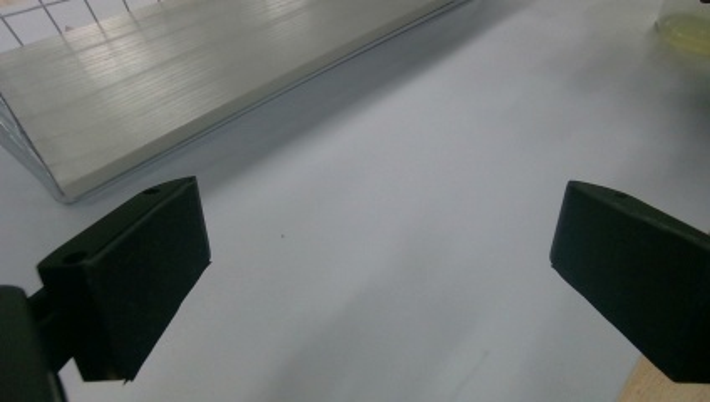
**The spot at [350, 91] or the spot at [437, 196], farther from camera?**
the spot at [350, 91]

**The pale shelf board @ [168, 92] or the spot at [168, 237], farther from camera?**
the pale shelf board @ [168, 92]

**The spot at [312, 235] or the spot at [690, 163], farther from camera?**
the spot at [690, 163]

